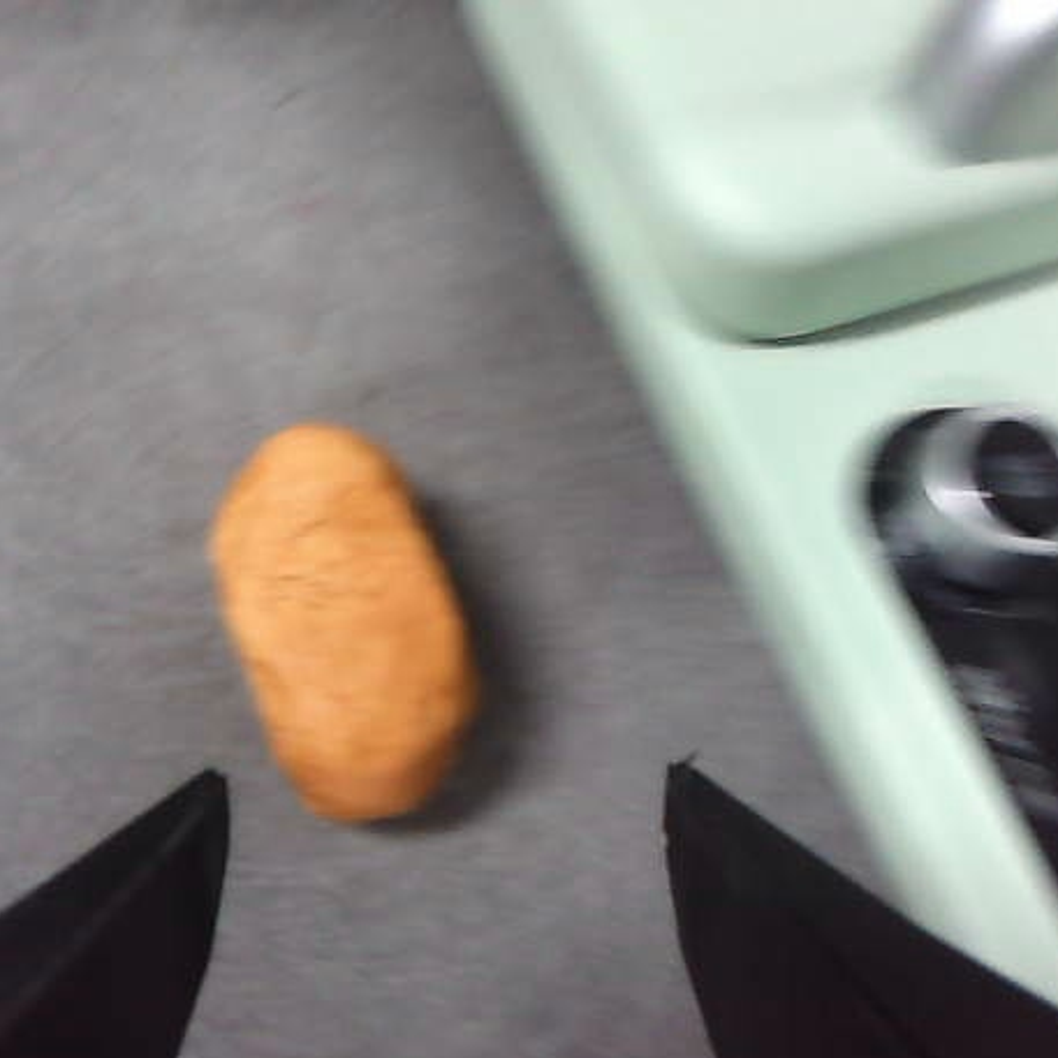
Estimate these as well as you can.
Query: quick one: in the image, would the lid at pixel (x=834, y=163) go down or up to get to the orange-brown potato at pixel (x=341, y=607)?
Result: down
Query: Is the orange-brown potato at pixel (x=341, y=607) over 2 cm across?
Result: Yes.
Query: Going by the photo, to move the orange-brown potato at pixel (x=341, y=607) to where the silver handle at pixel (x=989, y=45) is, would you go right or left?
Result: right
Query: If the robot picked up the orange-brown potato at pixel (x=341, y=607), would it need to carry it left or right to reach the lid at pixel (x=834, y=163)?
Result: right
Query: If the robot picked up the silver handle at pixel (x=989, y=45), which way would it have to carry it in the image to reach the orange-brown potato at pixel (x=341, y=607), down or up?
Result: down
